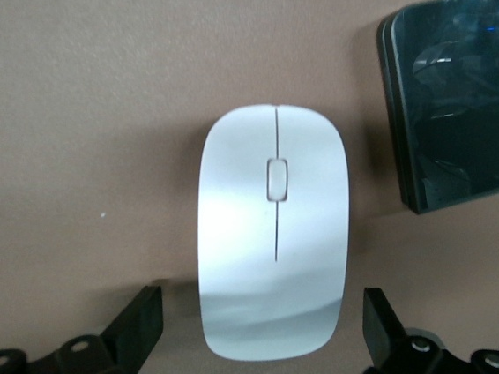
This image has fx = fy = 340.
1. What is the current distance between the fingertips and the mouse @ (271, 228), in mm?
49 mm.
